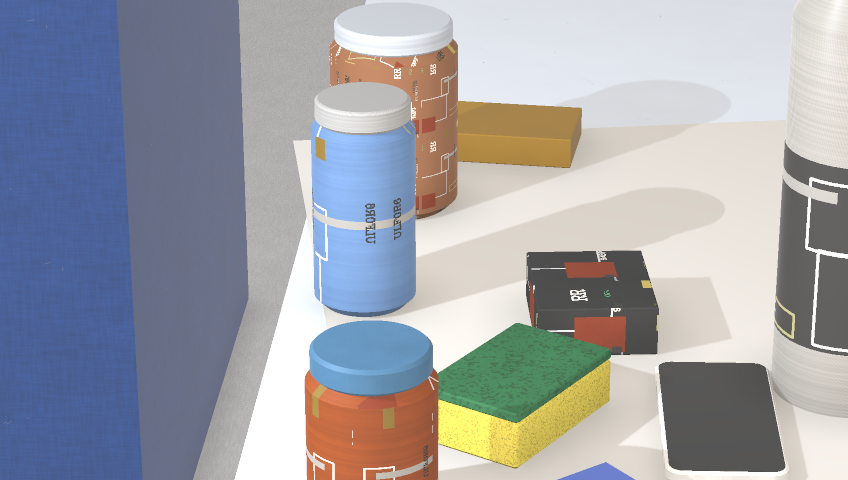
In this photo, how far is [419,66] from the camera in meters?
1.644

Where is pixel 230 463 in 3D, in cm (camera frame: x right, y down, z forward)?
(-23.4, 27.1, 293.1)

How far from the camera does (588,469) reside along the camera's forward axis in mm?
1350

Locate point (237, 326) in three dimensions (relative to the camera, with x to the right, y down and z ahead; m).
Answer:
(-0.251, 0.116, 3.259)

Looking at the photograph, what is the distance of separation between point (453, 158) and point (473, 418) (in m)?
0.372

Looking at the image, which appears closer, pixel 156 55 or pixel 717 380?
pixel 717 380

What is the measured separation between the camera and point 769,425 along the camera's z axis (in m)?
1.386

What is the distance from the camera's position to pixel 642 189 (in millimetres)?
1745

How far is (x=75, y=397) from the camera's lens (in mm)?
2500

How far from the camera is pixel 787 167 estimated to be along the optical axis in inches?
54.70

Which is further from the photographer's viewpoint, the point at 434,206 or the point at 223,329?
the point at 223,329

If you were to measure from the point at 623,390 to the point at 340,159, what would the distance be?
0.227 metres

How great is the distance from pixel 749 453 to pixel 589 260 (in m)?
0.232

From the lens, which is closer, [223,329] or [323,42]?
[223,329]

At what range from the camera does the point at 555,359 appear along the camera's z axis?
55.28 inches

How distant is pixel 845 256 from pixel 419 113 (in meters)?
0.385

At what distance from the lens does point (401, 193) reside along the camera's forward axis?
1515 mm
